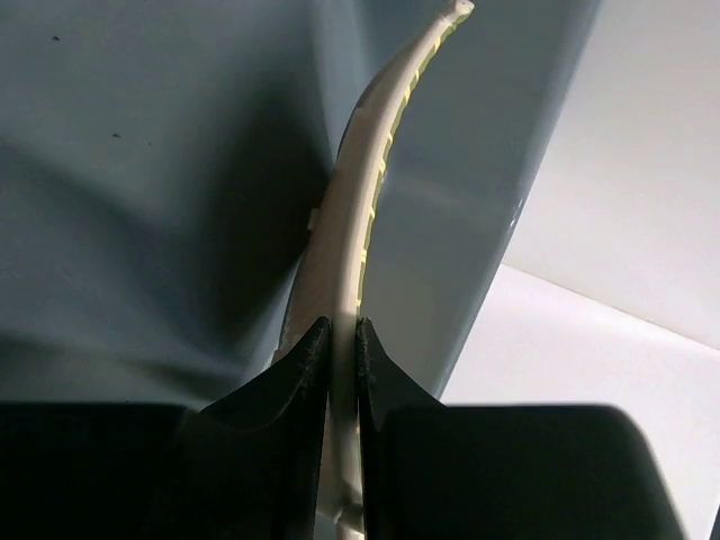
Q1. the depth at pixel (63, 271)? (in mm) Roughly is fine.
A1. 167

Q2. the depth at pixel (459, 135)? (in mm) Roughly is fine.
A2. 346

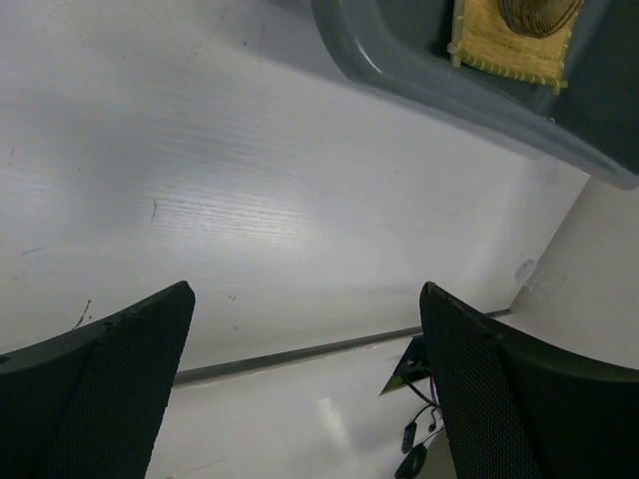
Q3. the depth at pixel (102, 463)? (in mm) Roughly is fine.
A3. 87

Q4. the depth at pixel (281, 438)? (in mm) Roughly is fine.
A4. 539

